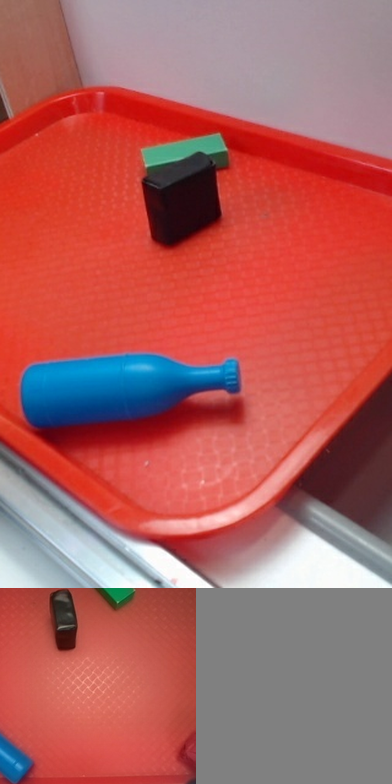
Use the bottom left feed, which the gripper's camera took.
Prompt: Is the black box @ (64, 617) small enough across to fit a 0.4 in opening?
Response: Nope

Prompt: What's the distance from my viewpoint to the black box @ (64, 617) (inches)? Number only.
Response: 10.1

